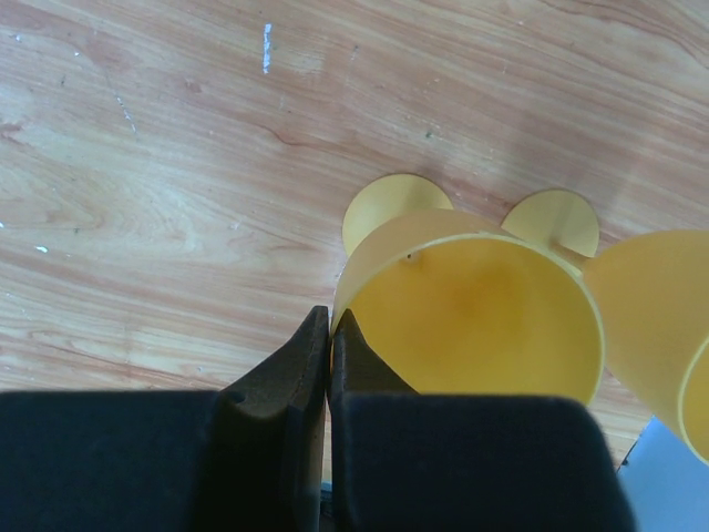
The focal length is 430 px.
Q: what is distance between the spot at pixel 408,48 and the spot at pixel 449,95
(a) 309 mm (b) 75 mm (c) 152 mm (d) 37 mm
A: (d) 37 mm
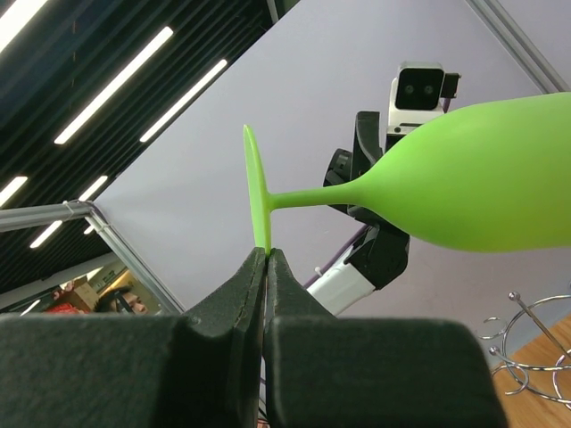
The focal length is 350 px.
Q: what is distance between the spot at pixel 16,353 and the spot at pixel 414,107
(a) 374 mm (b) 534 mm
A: (a) 374 mm
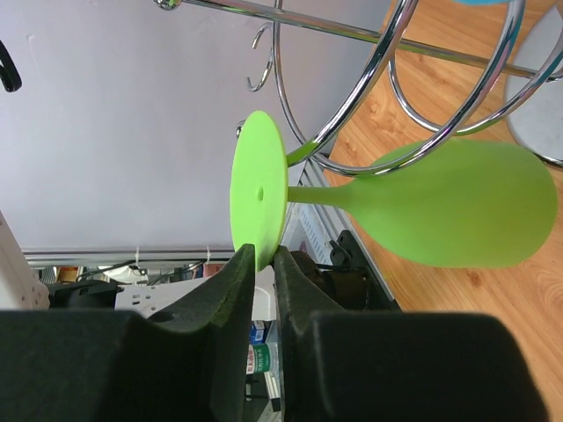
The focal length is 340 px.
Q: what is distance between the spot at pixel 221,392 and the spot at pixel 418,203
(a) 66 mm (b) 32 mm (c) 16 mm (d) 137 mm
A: (d) 137 mm
